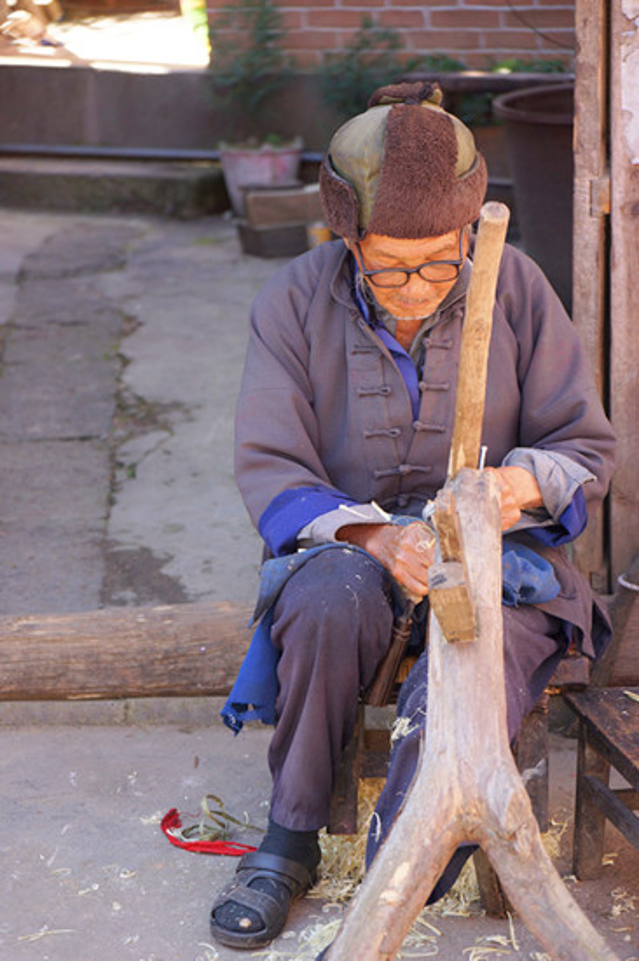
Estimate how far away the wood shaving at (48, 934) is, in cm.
382.9
